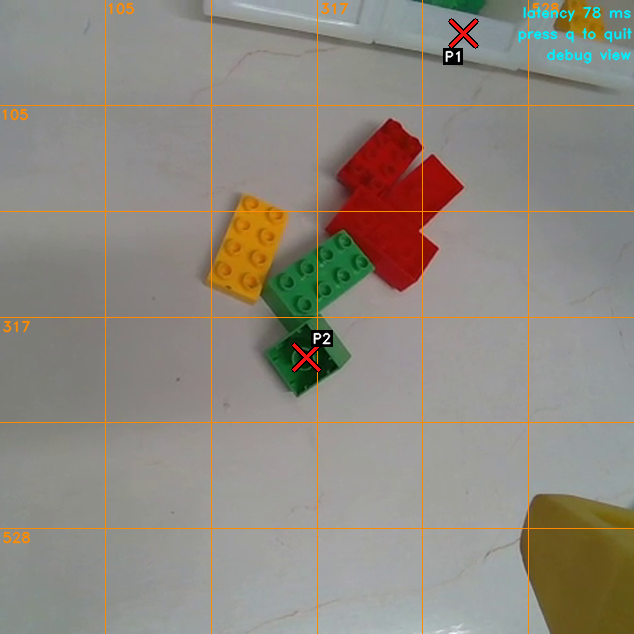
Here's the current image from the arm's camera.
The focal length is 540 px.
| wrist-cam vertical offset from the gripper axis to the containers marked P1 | 96 millimetres up |
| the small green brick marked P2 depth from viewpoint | 300 millimetres |
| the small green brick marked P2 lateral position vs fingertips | 31 millimetres to the right |
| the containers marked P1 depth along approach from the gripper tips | 362 millimetres |
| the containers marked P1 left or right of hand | right |
